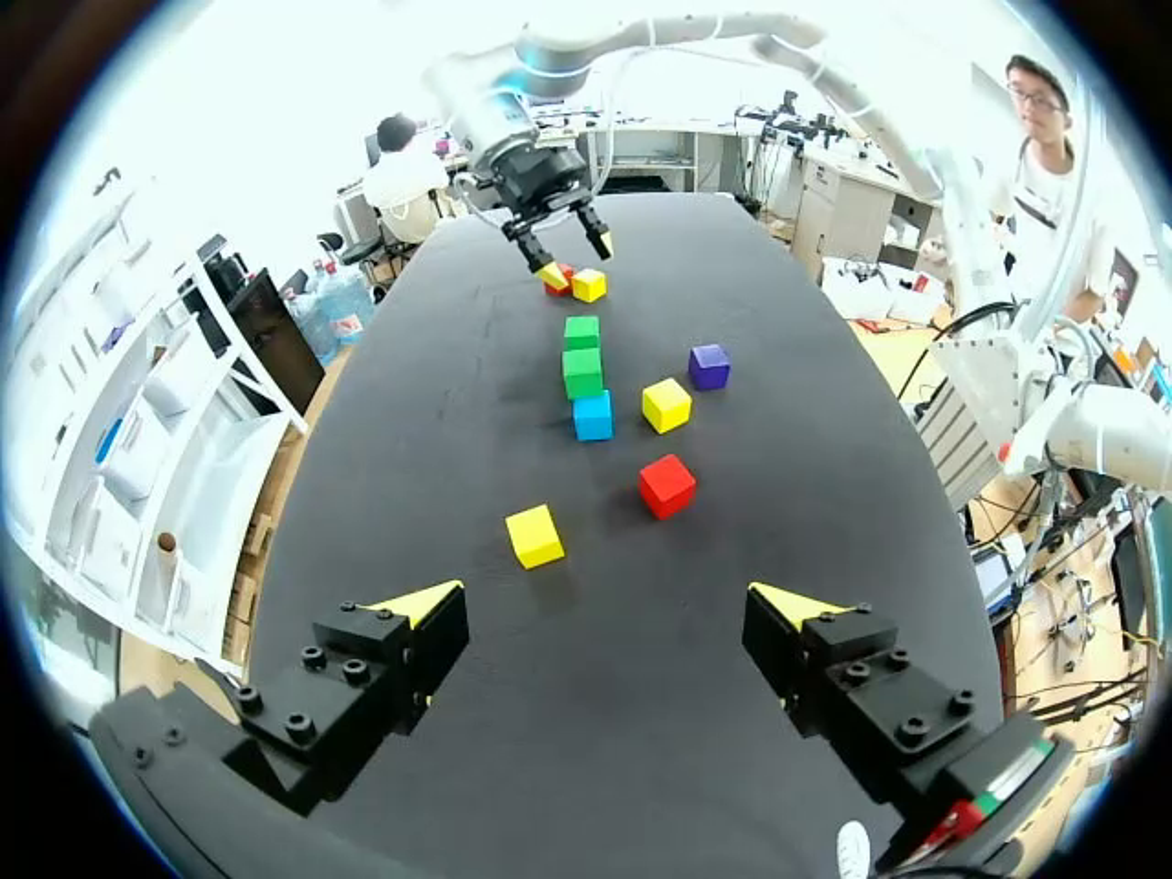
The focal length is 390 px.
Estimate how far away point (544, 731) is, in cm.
19.6
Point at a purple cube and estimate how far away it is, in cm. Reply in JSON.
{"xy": [709, 361], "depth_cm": 34.1}
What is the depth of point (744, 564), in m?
0.257
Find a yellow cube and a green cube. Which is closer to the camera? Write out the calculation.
Yellow cube: at (531, 530), depth ≈ 25.4 cm
Green cube: at (579, 365), depth ≈ 30.5 cm
Depths: 25.4 < 30.5
Answer: yellow cube
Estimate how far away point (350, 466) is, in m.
0.332
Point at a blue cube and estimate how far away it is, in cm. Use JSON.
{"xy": [592, 411], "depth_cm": 31.2}
